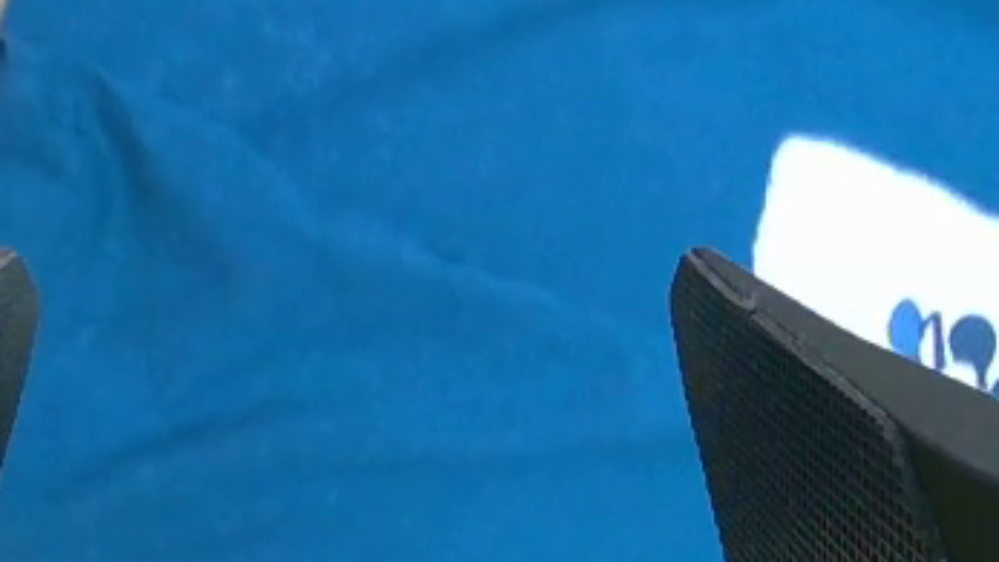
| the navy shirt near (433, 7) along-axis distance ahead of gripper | 16.5 cm |
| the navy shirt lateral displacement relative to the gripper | right by 1.8 cm |
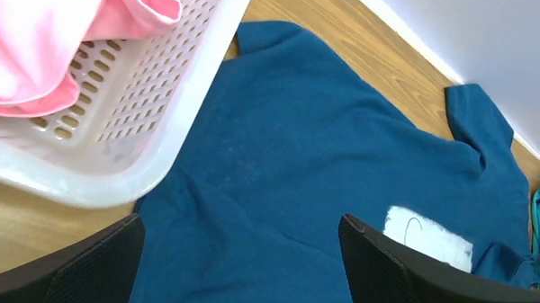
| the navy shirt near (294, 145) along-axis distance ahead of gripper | 16.0 cm |
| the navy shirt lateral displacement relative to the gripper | right by 4.5 cm |
